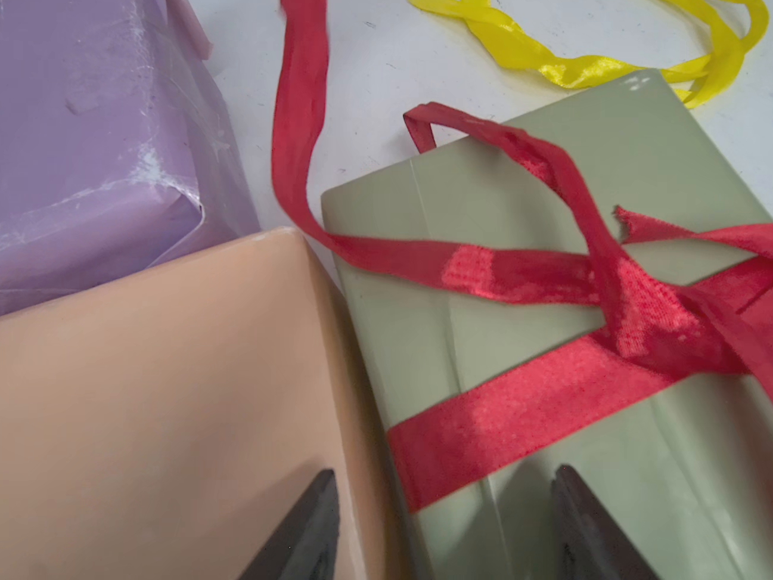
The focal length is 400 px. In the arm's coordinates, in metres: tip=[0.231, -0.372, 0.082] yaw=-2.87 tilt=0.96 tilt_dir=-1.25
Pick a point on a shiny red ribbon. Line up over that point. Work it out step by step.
Shiny red ribbon: pixel (505, 412)
Spot straight below the gripper: (416, 470)
Offset right in the picture ≈ 0.022 m
Offset up in the picture ≈ 0.013 m
Picture right, in the arm's axes = (cos(yaw), sin(yaw)) = (cos(-2.87), sin(-2.87)) = (-0.963, -0.268)
Picture up, in the arm's axes = (-sin(yaw), cos(yaw)) = (0.268, -0.963)
Move = offset right · picture right + offset up · picture up = 0.022 · (-0.963, -0.268) + 0.013 · (0.268, -0.963) = (-0.018, -0.018) m
Target = tip + move = (0.231, -0.372) + (-0.018, -0.018) = (0.213, -0.390) m
Length of the move = √((-0.018)² + (-0.018)²) = 0.025 m
Lined up before the move (within 0.02 m)? 0.025 ≥ 0.02, so no
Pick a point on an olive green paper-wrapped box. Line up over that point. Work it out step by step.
Olive green paper-wrapped box: pixel (499, 178)
Spot straight below the gripper: (416, 470)
Offset right in the picture ≈ 0.029 m
Offset up in the picture ≈ 0.080 m
Picture right, in the arm's axes = (cos(yaw), sin(yaw)) = (cos(-2.87), sin(-2.87)) = (-0.963, -0.268)
Picture up, in the arm's axes = (-sin(yaw), cos(yaw)) = (0.268, -0.963)
Move = offset right · picture right + offset up · picture up = 0.029 · (-0.963, -0.268) + 0.080 · (0.268, -0.963) = (-0.006, -0.085) m
Target = tip + move = (0.231, -0.372) + (-0.006, -0.085) = (0.225, -0.457) m
Length of the move = √((-0.006)² + (-0.085)²) = 0.085 m
Lined up before the move (within 0.02 m)? 0.085 ≥ 0.02, so no
